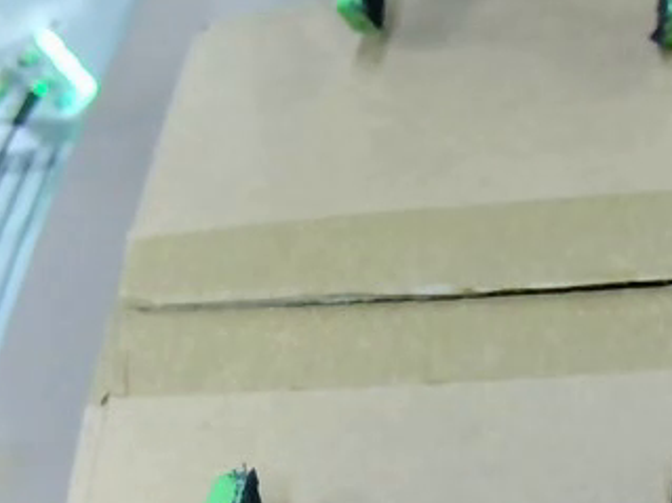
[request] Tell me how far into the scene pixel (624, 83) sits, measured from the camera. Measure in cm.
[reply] 19.0 centimetres.
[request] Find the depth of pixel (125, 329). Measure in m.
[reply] 0.192 metres.
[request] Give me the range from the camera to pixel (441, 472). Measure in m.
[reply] 0.147 metres.
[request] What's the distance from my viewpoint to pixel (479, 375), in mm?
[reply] 157 millimetres.
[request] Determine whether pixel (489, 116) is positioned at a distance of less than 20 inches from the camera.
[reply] Yes.
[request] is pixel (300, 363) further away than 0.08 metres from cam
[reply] Yes.
